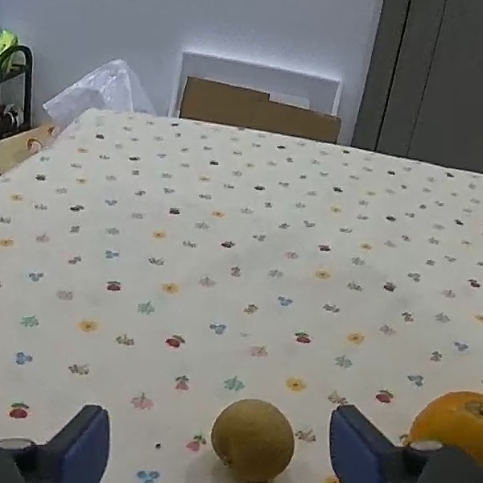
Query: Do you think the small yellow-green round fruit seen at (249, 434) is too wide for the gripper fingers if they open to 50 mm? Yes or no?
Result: No
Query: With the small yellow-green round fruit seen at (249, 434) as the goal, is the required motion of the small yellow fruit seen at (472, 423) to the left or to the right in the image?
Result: Left
